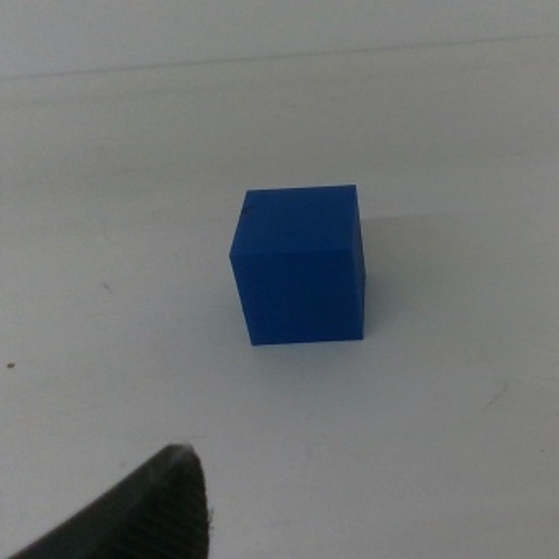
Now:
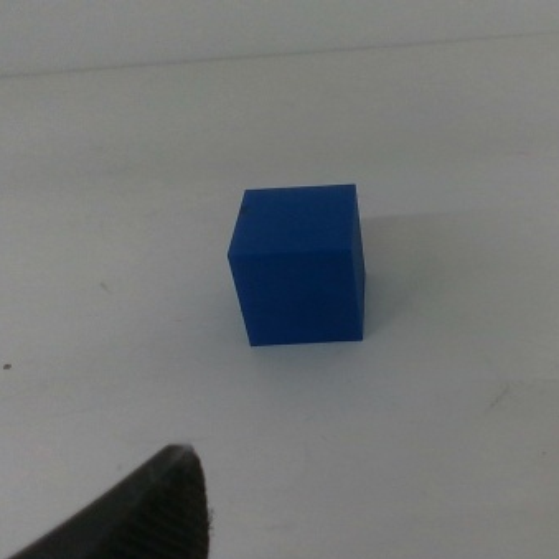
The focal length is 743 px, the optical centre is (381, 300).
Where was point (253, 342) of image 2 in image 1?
[254, 341]
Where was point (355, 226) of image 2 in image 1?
[356, 227]
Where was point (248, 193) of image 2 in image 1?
[249, 194]
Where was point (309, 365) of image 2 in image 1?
[310, 364]
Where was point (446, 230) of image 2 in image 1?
[445, 230]
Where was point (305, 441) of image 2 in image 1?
[307, 439]
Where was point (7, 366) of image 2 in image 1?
[11, 366]
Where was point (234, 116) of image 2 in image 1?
[235, 117]
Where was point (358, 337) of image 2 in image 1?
[359, 336]
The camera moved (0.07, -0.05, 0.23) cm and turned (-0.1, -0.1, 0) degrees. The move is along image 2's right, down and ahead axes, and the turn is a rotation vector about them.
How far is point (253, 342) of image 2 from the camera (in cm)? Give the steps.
In image 1: (254, 341)
Lens distortion: small
With the camera's turn undone = (254, 341) rotated by (0.1, 0.1, 0) degrees = (255, 340)
Disparity in x = 255 - 253 = 2 px, too small to triangulate
Estimated depth ~ 33.3 cm
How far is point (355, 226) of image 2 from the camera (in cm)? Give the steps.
In image 1: (356, 227)
Lens distortion: small
With the camera's turn undone = (356, 227) rotated by (0.1, 0.1, 0) degrees = (357, 226)
Disparity in x = 357 - 355 = 2 px, too small to triangulate
Estimated depth ~ 32.1 cm
